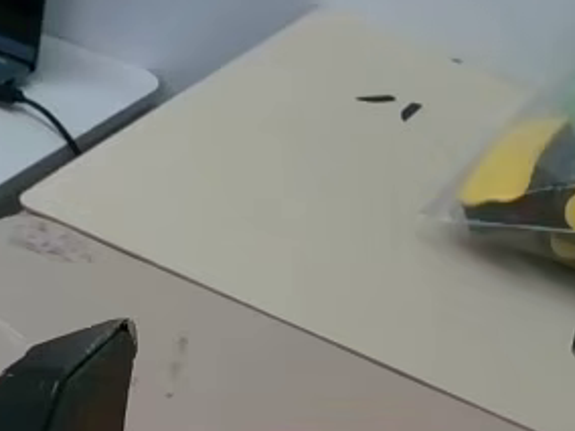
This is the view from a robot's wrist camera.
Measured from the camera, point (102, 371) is 90 millimeters away.
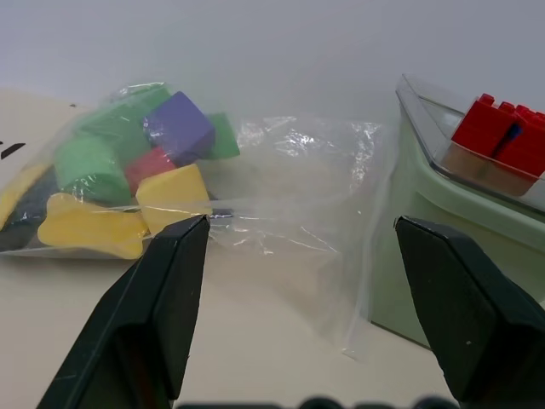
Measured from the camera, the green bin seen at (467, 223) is 214 millimeters away.
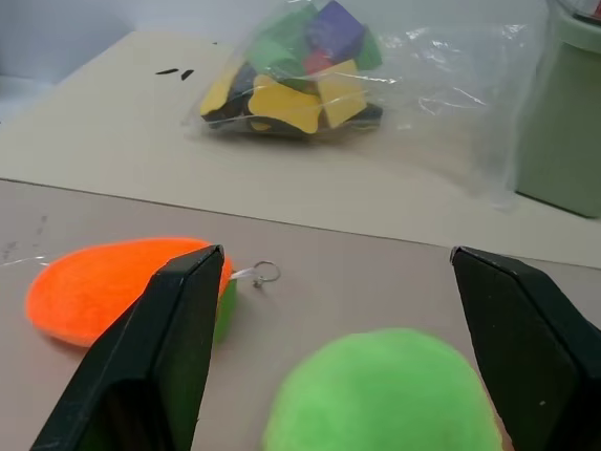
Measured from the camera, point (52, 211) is 284 millimeters away.
